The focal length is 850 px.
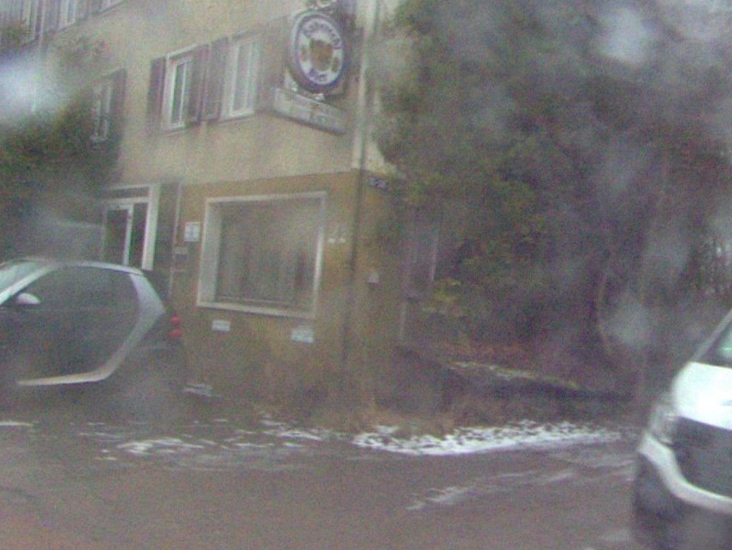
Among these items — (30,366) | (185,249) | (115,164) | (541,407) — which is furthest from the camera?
(115,164)

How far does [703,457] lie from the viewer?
448 cm

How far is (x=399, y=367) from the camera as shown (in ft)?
36.5

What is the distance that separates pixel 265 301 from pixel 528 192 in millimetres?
4015

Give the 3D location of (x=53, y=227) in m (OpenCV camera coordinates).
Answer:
(-5.27, -0.74, 16.32)

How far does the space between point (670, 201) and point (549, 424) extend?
3.47m

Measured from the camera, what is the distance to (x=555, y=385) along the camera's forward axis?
10759 millimetres

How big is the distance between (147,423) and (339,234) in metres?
3.38

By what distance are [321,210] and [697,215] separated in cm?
571

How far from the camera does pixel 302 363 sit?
37.7ft

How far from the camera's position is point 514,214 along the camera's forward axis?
11323 mm

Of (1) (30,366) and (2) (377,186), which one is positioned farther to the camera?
(2) (377,186)

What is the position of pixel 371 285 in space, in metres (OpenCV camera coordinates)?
(0.09, 0.13, 10.82)

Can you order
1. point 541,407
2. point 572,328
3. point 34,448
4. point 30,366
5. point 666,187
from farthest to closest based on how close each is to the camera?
point 572,328 > point 666,187 > point 541,407 > point 30,366 > point 34,448

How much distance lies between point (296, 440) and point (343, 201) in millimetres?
3483

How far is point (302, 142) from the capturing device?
12.0 meters

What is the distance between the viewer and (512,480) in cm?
754

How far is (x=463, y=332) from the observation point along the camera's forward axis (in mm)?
11520

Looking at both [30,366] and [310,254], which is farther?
[310,254]

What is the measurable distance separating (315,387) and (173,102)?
22.1 ft

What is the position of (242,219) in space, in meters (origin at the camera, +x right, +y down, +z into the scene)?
(-1.78, -0.78, 13.60)

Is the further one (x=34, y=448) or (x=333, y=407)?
(x=333, y=407)

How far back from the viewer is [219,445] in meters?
8.19
